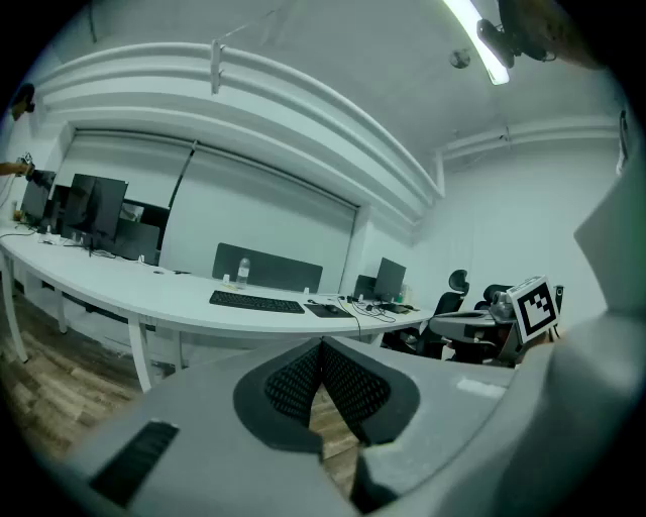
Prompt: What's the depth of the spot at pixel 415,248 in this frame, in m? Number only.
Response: 1.98

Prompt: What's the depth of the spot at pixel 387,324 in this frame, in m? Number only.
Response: 0.85

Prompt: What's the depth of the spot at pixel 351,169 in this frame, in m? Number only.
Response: 1.36

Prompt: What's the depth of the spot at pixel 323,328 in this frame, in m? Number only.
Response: 0.63

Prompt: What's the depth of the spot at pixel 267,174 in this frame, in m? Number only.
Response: 1.25

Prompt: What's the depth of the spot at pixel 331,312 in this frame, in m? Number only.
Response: 0.86

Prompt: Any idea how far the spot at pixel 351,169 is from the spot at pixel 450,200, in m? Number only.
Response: 1.49

